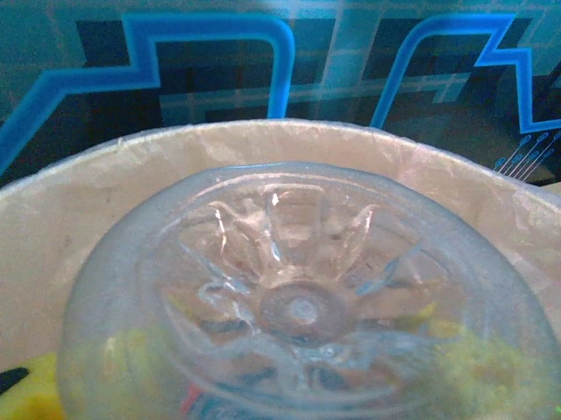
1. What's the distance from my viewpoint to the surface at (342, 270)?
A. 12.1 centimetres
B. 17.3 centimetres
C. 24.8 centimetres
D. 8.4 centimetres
B
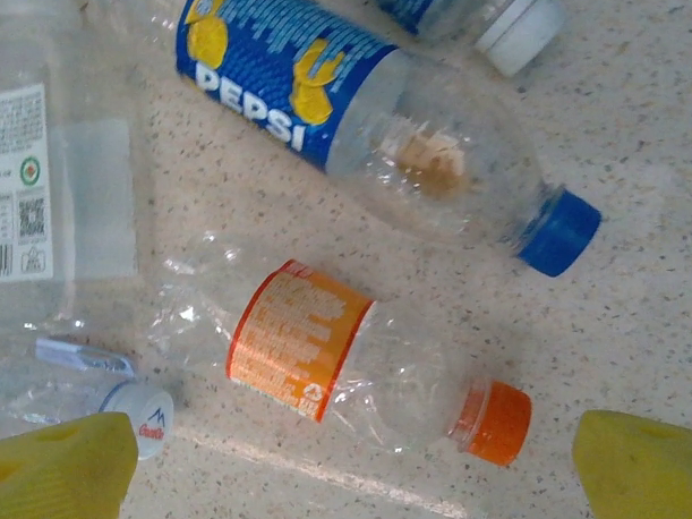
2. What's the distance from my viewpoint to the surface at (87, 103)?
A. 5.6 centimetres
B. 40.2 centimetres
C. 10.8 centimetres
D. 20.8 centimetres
D
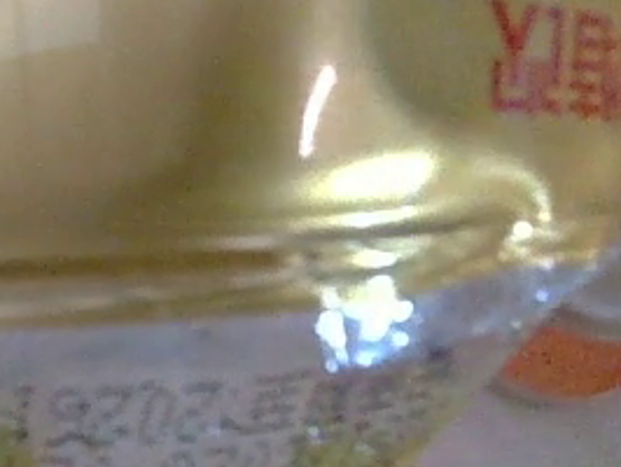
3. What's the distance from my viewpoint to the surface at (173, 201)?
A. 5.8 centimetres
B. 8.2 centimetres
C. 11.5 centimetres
A
